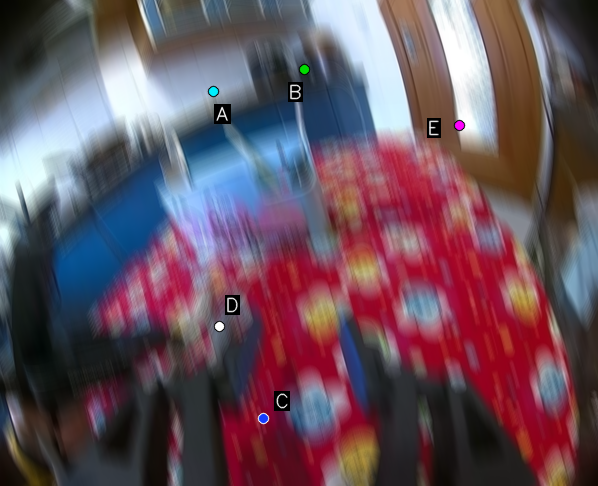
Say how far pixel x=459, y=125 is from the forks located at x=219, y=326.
151.8 cm
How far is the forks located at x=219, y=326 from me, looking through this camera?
18.2 cm
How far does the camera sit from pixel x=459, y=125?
93.2 cm
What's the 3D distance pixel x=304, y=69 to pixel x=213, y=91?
58.0 cm
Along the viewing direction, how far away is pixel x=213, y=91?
103.9 cm
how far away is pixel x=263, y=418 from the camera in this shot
12.1 cm
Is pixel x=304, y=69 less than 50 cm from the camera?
No
